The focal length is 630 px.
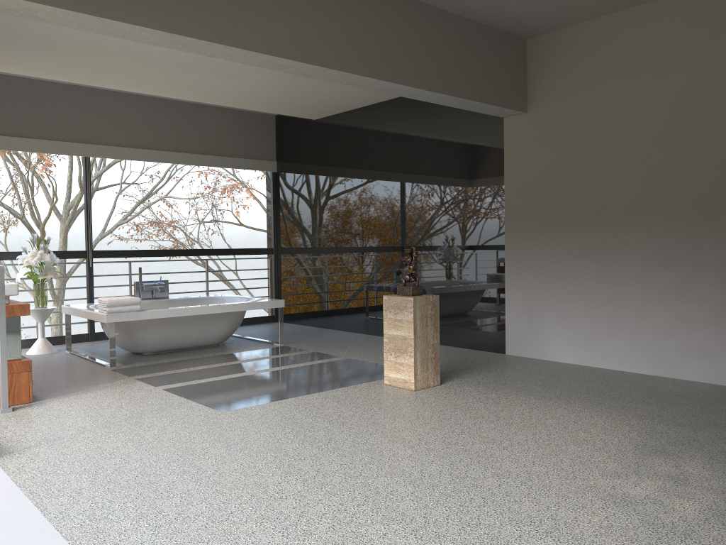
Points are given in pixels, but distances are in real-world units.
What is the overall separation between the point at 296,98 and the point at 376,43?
2727 millimetres

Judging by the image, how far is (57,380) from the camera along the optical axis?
17.2 ft

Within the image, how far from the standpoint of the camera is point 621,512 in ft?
8.23

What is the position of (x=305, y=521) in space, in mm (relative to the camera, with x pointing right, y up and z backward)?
(-225, -1002, -2473)

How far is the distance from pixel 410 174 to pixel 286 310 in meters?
3.04

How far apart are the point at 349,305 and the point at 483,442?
182 inches

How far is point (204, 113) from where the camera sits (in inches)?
329

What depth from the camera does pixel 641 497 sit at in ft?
8.73

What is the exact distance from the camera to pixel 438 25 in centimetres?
509

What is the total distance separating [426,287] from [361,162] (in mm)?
1820

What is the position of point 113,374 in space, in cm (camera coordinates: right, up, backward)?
(-218, -94, -548)

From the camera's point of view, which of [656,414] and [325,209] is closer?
[656,414]

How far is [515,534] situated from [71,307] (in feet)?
17.9

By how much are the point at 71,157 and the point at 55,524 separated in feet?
63.9

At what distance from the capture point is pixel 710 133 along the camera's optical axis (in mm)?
4728

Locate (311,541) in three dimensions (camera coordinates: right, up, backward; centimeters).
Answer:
(-19, -101, -230)

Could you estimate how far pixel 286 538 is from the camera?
232 cm

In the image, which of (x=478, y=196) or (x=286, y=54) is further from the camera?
(x=478, y=196)

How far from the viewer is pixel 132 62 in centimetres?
573

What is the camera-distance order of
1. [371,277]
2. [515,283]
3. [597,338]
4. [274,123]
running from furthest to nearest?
[274,123]
[371,277]
[515,283]
[597,338]

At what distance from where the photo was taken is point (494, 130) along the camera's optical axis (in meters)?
6.21

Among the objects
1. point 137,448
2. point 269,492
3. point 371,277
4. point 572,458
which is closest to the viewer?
point 269,492

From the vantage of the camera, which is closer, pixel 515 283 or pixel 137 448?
pixel 137 448
